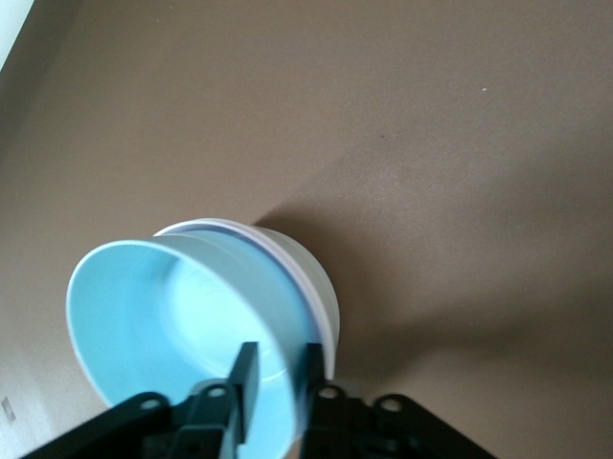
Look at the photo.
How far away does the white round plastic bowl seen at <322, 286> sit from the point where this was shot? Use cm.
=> 18.8
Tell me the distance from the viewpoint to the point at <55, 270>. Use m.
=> 0.359
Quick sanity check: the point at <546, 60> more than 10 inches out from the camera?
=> No
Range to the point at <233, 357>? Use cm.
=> 21.8
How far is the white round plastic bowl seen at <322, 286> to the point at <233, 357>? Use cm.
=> 7.5
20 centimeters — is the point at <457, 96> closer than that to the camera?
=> Yes
